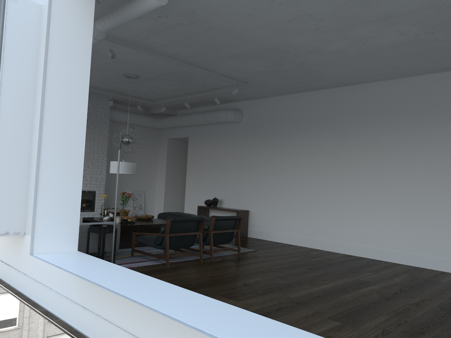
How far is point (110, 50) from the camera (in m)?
5.56
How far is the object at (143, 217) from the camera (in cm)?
781.3
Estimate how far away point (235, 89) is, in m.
7.43
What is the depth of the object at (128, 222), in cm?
698.5
